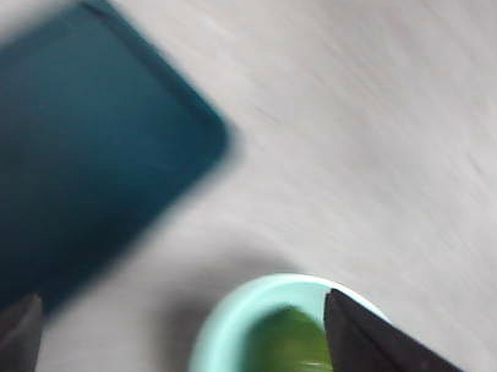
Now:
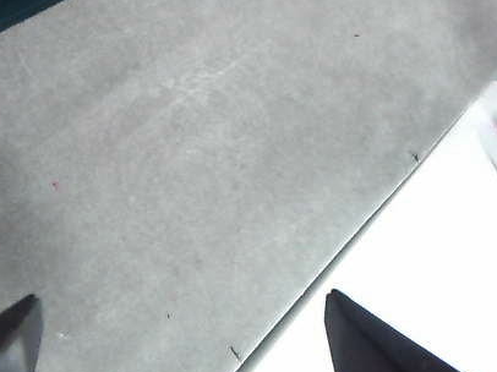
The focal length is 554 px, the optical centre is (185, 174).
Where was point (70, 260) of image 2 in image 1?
out of view
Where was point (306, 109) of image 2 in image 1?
hidden
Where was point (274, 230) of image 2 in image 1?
out of view
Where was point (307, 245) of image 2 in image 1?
out of view
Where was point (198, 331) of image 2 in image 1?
out of view
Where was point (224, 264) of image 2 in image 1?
out of view
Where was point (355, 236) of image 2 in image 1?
out of view
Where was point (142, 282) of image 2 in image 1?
out of view
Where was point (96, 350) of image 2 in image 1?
out of view
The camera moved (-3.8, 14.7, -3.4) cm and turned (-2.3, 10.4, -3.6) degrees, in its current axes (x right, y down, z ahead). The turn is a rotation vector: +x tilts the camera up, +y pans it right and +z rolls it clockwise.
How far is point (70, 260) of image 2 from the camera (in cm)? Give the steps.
Match in image 1: out of view, so can't triangulate
Estimated depth ≈ 29.8 cm
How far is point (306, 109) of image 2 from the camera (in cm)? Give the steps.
Match in image 1: hidden, so can't triangulate
Estimated depth ≈ 40.0 cm
